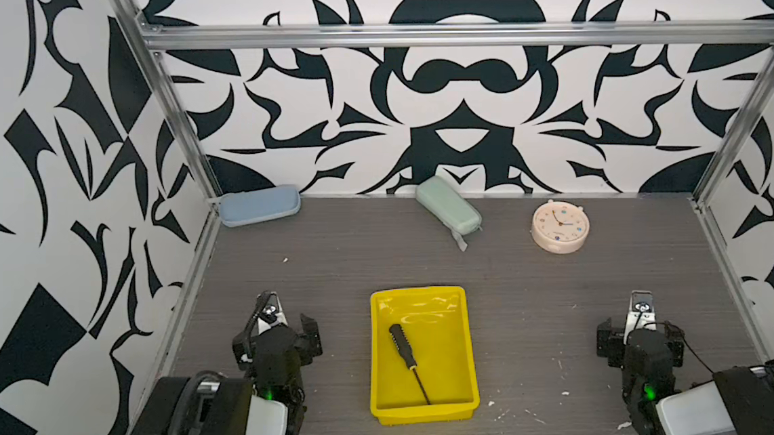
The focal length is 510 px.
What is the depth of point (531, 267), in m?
1.129
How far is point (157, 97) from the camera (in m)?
1.029
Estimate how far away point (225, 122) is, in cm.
112.3
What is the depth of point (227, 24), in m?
0.951
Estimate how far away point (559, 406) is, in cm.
90.9
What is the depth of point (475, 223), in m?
1.160
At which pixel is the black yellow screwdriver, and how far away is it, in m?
(400, 341), 0.962 m
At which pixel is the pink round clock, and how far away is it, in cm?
(558, 228), 114.3 cm
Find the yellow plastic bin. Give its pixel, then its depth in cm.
(433, 322), 103.1 cm
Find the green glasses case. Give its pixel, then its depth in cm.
(461, 220), 115.4 cm
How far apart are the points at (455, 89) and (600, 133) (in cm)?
34.6
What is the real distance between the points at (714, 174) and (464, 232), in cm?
60.5
